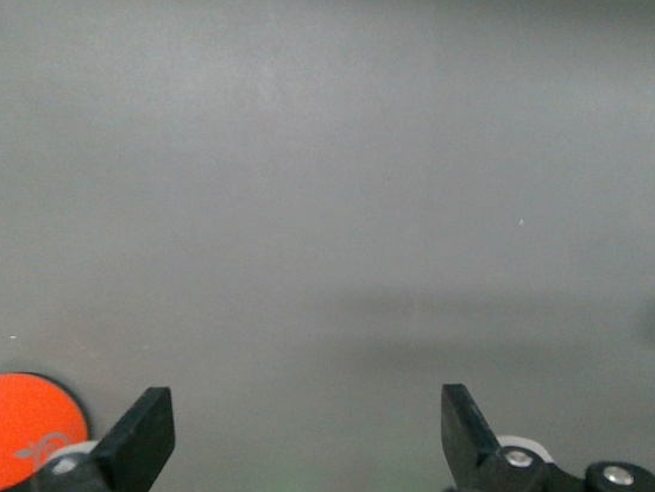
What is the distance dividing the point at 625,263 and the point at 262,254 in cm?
49.9

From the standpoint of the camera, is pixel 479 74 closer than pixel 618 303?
Yes

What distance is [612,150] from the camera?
23.36 inches

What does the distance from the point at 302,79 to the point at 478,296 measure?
374 millimetres

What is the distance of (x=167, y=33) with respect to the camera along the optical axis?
577 millimetres

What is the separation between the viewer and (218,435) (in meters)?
0.68

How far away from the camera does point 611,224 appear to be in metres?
0.61

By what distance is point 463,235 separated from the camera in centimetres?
61.7

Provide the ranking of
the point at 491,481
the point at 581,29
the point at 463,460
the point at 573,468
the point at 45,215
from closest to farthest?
the point at 491,481, the point at 463,460, the point at 581,29, the point at 45,215, the point at 573,468

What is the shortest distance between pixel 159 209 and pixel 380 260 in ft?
1.00

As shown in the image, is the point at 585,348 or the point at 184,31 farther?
the point at 585,348

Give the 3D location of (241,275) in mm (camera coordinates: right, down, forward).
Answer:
(-116, 39, 631)

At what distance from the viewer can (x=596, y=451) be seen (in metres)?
0.67

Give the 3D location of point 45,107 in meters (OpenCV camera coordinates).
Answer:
(-0.363, -0.179, 0.595)

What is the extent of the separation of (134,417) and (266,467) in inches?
24.43

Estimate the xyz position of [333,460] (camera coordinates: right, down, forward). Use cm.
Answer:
(0.9, 31.7, 68.0)

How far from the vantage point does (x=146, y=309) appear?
642 mm

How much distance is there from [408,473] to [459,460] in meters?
0.62

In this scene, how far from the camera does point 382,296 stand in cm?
63.3

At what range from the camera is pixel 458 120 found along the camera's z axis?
590 millimetres

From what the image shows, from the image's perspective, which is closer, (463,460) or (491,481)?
(491,481)

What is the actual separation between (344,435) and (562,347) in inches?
13.29

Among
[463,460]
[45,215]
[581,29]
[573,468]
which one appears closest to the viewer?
[463,460]
